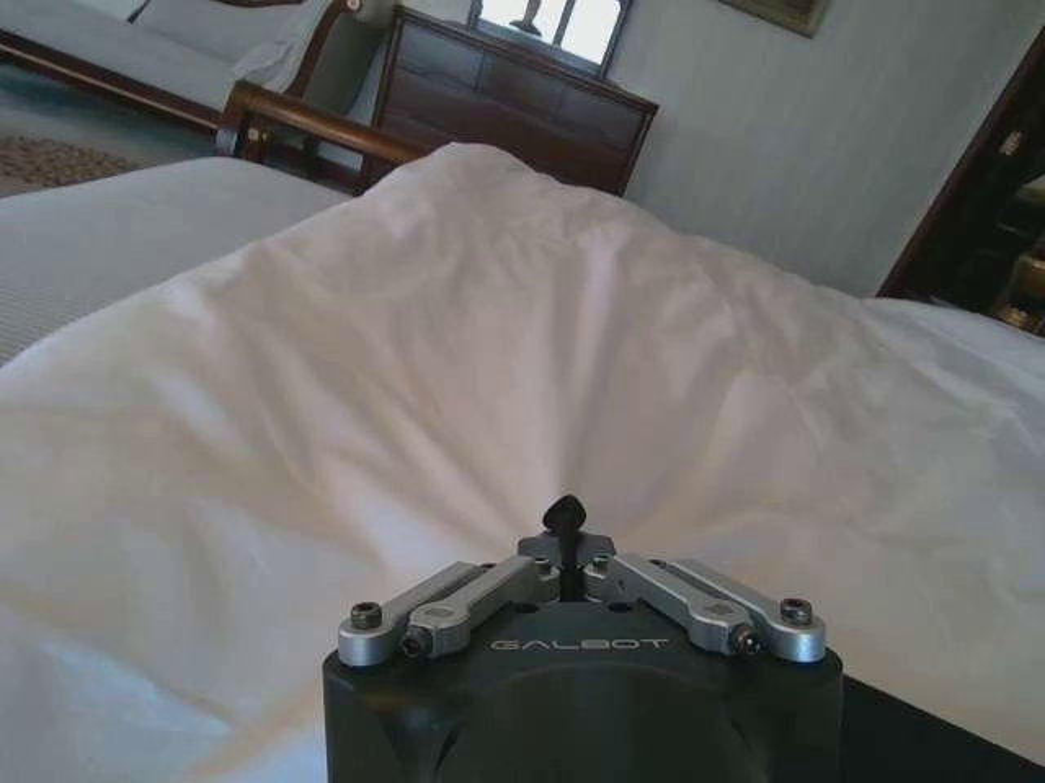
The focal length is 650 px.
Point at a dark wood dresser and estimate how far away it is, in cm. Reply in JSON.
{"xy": [454, 82], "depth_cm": 272.9}
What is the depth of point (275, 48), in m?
2.59
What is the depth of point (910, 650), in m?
0.32
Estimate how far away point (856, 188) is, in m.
3.28
